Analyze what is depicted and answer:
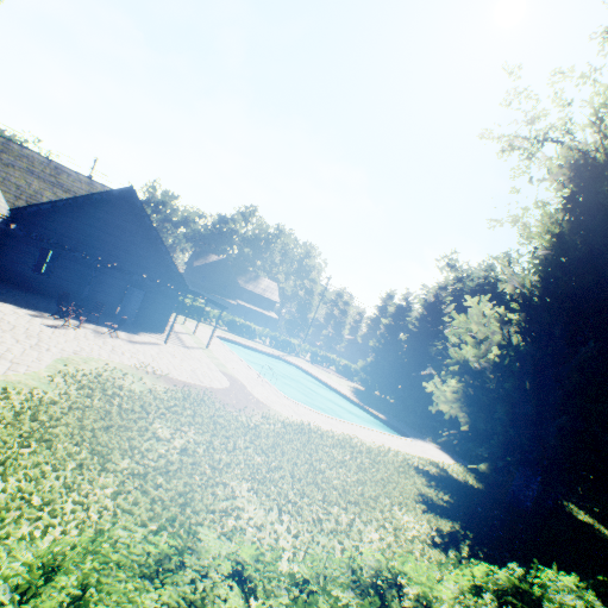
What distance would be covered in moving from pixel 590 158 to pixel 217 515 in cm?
1788

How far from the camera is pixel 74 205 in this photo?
70.1 ft

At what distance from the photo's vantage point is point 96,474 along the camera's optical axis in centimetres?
675

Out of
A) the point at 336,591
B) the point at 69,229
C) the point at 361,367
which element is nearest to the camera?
the point at 336,591

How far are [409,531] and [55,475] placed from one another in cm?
856

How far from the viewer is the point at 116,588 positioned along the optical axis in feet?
8.06

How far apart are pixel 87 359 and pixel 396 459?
13.4 m

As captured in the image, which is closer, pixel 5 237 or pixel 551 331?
pixel 551 331

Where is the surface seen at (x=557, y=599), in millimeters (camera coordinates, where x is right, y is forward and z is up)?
(3417, 5288, -3997)

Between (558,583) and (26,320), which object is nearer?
(558,583)

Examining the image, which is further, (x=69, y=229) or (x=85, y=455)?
(x=69, y=229)

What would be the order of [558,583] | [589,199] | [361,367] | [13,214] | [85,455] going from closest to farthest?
[558,583] → [85,455] → [589,199] → [13,214] → [361,367]

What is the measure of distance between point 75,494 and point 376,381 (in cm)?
3713

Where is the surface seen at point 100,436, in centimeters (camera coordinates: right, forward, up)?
(-448, 821, -291)

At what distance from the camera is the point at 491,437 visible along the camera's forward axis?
1807 cm

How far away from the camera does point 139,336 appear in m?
20.9

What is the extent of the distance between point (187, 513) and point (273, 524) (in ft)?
6.14

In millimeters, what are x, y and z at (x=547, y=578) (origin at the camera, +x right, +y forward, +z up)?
(3772, 6060, -4271)

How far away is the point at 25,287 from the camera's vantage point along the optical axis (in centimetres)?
2080

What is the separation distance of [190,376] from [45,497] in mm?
11072

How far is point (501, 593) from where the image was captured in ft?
18.5

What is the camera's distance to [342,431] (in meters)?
18.4

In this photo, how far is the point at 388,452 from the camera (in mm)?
17758
